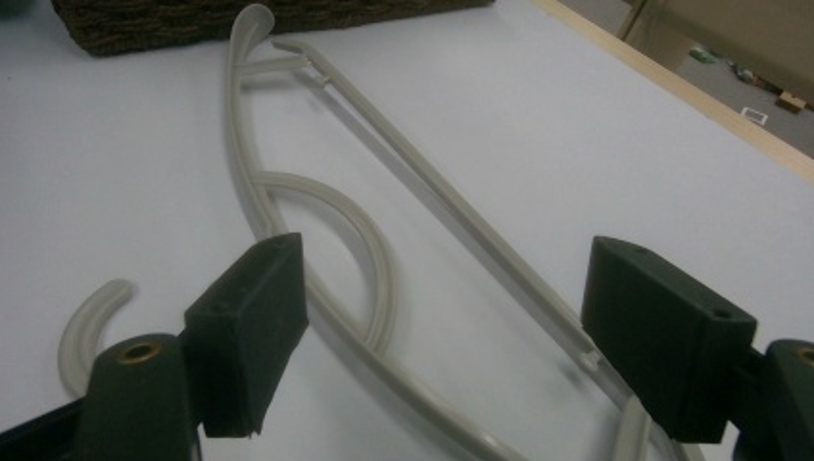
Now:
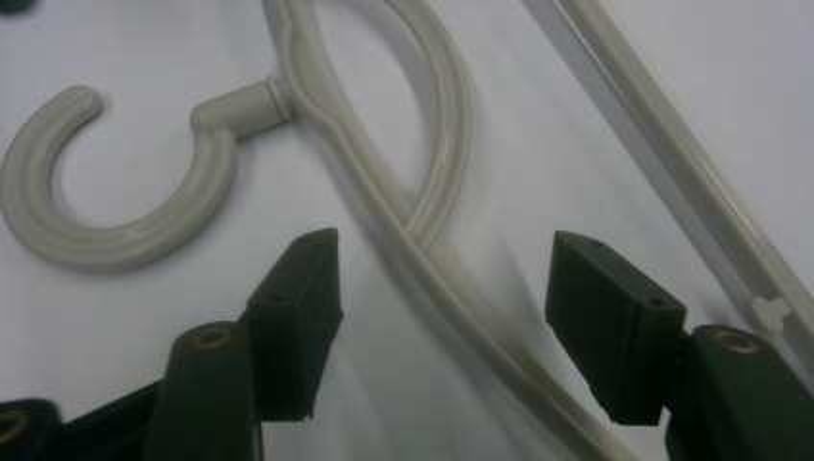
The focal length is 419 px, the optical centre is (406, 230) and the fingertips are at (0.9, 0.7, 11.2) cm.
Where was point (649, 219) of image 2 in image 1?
[517, 318]
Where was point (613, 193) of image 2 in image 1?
[492, 305]
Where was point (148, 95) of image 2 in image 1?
[167, 280]
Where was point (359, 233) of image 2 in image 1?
[333, 357]
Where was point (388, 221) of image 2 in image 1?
[353, 342]
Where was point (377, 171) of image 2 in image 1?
[339, 310]
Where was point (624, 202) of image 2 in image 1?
[500, 310]
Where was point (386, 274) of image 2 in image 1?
[357, 383]
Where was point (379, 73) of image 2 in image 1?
[329, 247]
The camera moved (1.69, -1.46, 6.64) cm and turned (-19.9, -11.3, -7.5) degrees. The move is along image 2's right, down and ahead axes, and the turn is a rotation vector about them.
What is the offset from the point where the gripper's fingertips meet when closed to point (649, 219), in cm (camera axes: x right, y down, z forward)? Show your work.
Match in image 1: (517, 318)
Lens distortion: small
With the camera's turn undone = (517, 318) rotated by (19.9, 11.3, 7.5) degrees = (605, 192)
Shift in x = 605 - 649 = -44 px
Pixels from centre = 605 - 406 = 199 px
Depth = (focal length × move right - pixels from centre × move ahead) / shift = (419 × 1.69 - 199 × 6.64) / (-44) = (708.11 - 1321.36) / (-44) = -613.25 / (-44) = 13.9 cm
Right of the camera = (x - centre x) × depth / focal length = (649 - 406) × 13.9 / 419 = 8.1 cm
Down from the camera = (y - centre y) × depth / focal length = (219 - 230) × 13.9 / 419 = -0.4 cm
From the fingertips = (right, down, depth) - fingertips = (8.1, -0.4, 13.9) - (0.9, 0.7, 11.2) = (7.2, -1.1, 2.7) cm
If I closed now, would that point be between the fingertips? no
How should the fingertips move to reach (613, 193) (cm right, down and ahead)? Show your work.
Match in image 1: (492, 305)
Lens distortion: small
With the camera's turn undone = (492, 305) rotated by (19.9, 11.3, 7.5) degrees = (581, 175)
Shift in x = 581 - 613 = -32 px
Pixels from centre = 581 - 406 = 175 px
Depth = (focal length × move right - pixels from centre × move ahead) / shift = (419 × 1.69 - 175 × 6.64) / (-32) = (708.11 - 1162) / (-32) = -453.89 / (-32) = 14.2 cm
Right of the camera = (x - centre x) × depth / focal length = (613 - 406) × 14.2 / 419 = 7.0 cm
Down from the camera = (y - centre y) × depth / focal length = (193 - 230) × 14.2 / 419 = -1.3 cm
From the fingertips = (right, down, depth) - fingertips = (7.0, -1.3, 14.2) - (0.9, 0.7, 11.2) = (6.1, -2.0, 3.0) cm
If I closed now, would that point be between the fingertips? no
